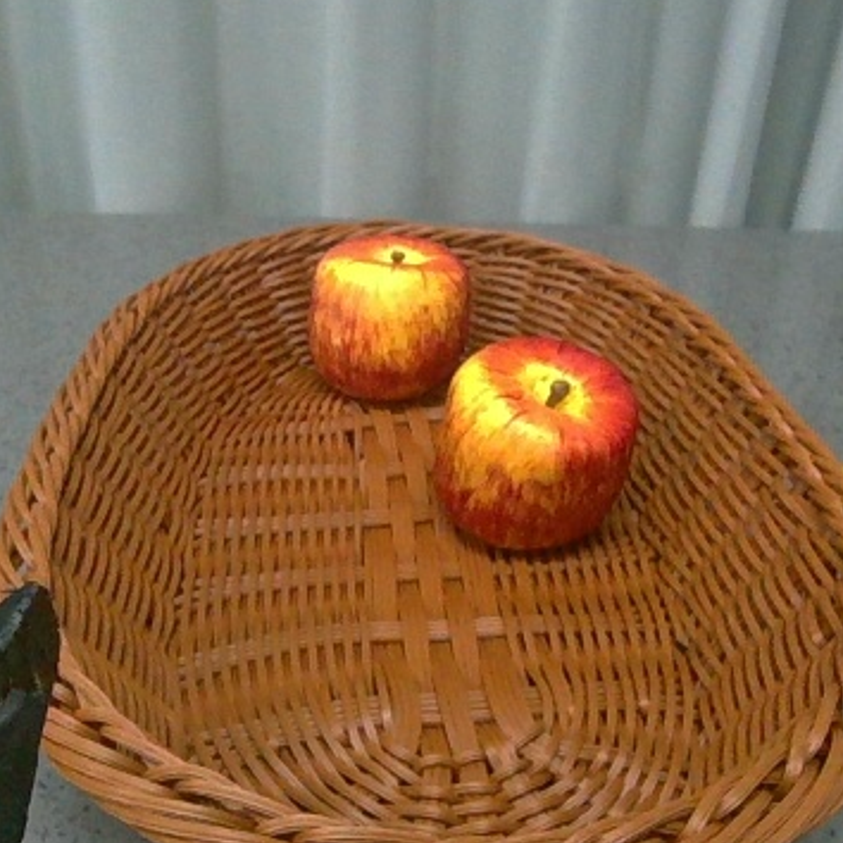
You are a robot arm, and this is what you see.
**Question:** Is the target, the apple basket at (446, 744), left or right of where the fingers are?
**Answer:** Right, no doubt.

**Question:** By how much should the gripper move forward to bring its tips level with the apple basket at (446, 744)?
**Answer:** 0.098 m or so.

